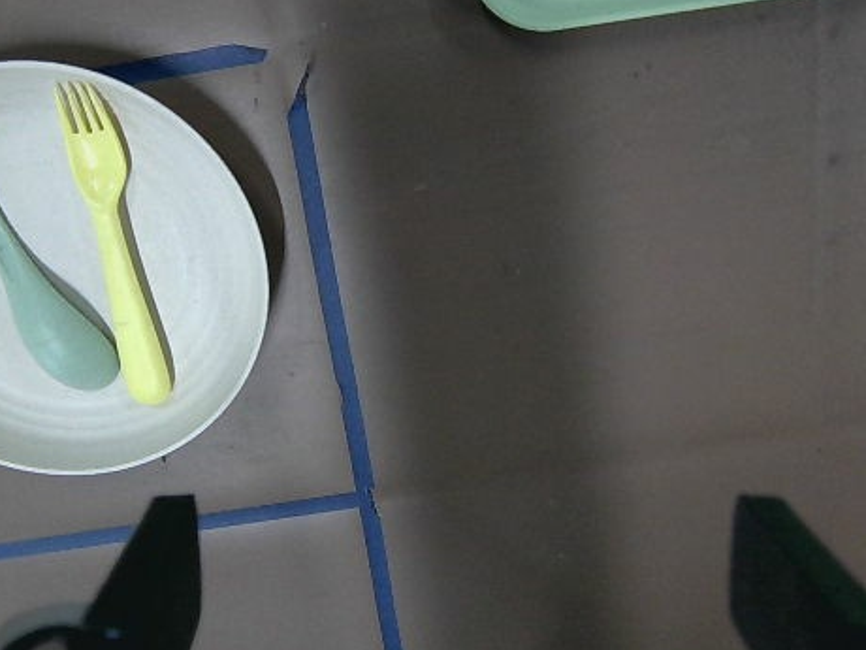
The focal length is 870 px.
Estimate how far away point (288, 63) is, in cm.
40.2
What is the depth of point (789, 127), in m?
0.41
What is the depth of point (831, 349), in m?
0.45
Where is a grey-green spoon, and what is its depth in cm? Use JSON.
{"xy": [61, 338], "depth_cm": 42.6}
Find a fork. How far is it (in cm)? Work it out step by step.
Location: (91, 130)
Edges: (79, 84), (158, 402)
Size in the image = √((158 − 79)² + (402 − 84)²) = 328 px
Physical size ≈ 16.0 cm
Distance from the camera = focal length × physical size / size in the image = 870 × 16.0 / 328 = 42.4 cm
